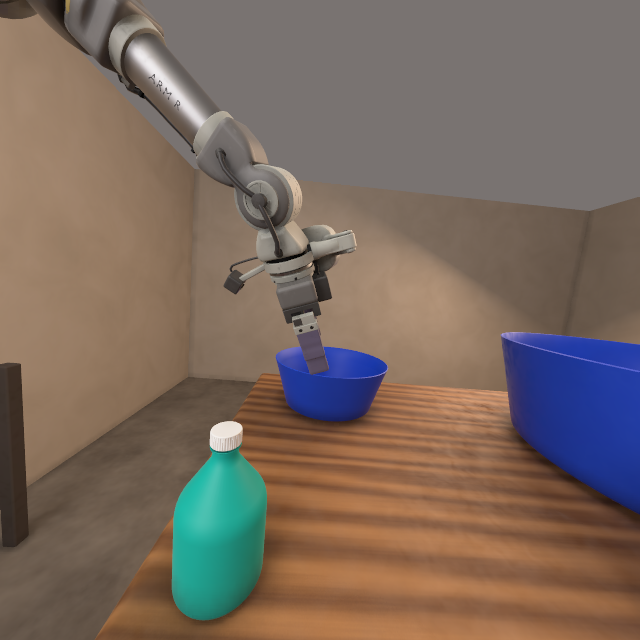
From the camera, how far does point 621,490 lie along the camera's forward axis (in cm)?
44.1

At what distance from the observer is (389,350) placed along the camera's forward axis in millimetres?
3071

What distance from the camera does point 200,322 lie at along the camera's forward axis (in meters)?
2.969

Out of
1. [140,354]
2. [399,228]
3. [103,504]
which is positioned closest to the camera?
[103,504]

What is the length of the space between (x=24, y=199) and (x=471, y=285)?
3.726m

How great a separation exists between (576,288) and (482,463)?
12.330 ft

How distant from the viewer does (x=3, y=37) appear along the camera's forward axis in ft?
3.546

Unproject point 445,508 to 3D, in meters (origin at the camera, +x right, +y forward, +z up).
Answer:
(0.211, 0.418, -0.316)

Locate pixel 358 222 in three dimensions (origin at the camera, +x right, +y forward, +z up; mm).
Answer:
(446, 2887, 1129)

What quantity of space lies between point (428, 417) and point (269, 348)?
2472 mm

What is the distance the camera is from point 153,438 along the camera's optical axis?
1.824 metres

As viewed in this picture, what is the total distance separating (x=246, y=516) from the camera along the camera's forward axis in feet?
0.849

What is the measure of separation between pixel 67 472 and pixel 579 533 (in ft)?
7.296

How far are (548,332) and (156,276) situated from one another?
174.91 inches

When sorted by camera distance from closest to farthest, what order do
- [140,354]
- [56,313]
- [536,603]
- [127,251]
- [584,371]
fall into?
[536,603], [584,371], [56,313], [127,251], [140,354]

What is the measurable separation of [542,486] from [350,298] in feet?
8.406

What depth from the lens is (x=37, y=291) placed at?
130.0cm

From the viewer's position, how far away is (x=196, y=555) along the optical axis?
0.792 feet

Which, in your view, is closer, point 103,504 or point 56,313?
point 103,504

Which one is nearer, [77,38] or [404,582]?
[77,38]

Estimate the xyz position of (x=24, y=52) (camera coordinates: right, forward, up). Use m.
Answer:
(-1.374, 1.159, 1.244)

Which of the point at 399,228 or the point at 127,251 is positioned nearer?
the point at 127,251

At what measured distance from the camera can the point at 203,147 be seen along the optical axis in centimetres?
26.5
